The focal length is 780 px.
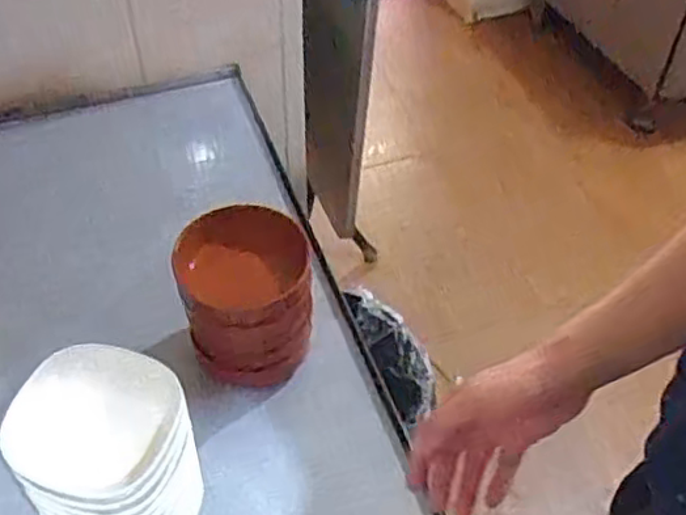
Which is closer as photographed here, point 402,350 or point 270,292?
point 270,292

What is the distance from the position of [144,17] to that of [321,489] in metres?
0.800

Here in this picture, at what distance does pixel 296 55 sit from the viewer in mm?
1219

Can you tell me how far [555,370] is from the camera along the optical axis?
0.527 metres

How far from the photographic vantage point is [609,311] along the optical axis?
516mm

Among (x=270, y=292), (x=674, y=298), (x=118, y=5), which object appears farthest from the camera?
(x=118, y=5)

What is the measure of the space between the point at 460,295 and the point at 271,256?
60.18 inches

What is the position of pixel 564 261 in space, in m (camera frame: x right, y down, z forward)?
(0.667, 0.015, 2.477)

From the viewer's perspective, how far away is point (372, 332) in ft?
4.345

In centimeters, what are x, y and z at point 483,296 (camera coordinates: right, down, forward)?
(37.5, 10.9, 216.9)

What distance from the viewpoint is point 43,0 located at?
99.7 centimetres

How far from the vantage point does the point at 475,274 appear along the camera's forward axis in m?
2.166

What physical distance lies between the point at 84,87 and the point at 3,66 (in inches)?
6.64

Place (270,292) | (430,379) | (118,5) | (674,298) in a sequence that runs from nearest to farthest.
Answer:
(674,298) → (270,292) → (118,5) → (430,379)

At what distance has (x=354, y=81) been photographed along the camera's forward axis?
1.366 meters

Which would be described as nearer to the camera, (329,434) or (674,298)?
(674,298)

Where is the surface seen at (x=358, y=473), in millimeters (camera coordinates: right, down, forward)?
(12, 184, 660)

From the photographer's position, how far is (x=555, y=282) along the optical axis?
2.398 metres

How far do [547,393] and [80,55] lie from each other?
904 mm

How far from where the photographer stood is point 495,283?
218.3 centimetres

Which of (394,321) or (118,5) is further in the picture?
(394,321)

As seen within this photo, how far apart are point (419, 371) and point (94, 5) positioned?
29.15 inches

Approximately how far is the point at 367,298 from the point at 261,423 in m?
0.706
